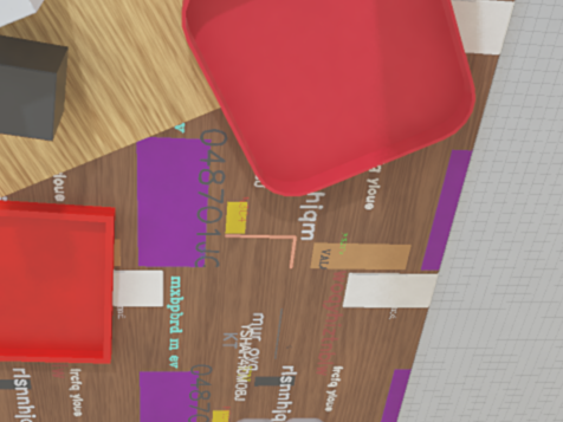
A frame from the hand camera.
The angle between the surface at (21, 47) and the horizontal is 90°.
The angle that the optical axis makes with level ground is 56°.
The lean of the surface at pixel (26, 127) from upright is 90°.
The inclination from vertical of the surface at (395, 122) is 90°.
